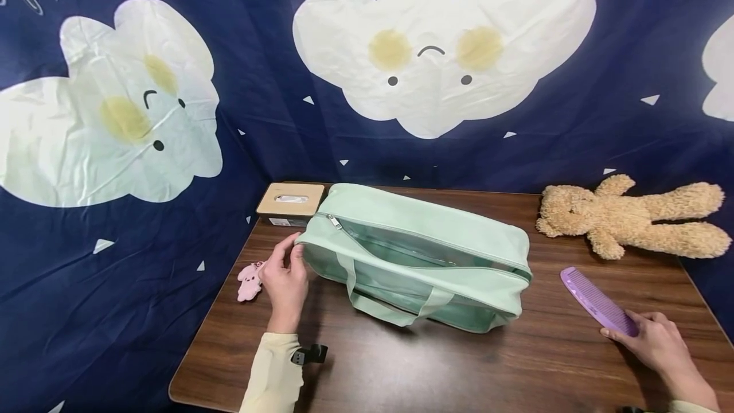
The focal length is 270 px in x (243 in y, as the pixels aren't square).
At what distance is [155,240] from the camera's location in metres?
0.441

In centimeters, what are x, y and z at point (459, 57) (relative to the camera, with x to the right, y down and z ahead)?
(14.2, -28.1, 46.2)

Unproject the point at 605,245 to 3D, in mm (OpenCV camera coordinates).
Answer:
(488, 94, 574)

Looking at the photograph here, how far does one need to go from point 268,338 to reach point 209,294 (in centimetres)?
31.1

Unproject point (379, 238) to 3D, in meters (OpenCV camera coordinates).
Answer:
(0.006, 0.087, 0.651)

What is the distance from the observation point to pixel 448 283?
13.61 inches

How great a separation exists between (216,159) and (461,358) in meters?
0.664

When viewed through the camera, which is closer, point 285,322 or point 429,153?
point 285,322

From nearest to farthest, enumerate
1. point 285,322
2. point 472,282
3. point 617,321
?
point 472,282, point 285,322, point 617,321

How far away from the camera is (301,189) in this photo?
0.738 m

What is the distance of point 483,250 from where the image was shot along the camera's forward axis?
1.248 feet

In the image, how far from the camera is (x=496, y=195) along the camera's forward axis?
2.483 ft

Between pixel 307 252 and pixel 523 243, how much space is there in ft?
1.207

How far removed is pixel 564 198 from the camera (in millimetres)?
618

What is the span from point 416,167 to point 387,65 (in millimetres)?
295

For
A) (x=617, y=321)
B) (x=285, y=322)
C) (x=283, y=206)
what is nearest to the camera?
(x=285, y=322)

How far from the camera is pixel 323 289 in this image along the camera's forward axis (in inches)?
23.74

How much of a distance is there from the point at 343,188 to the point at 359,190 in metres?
0.038

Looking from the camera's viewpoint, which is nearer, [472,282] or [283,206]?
[472,282]

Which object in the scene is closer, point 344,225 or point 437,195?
point 344,225

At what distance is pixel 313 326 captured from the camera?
556mm

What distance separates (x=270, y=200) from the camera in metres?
0.713

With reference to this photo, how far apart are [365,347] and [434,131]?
1.680 ft
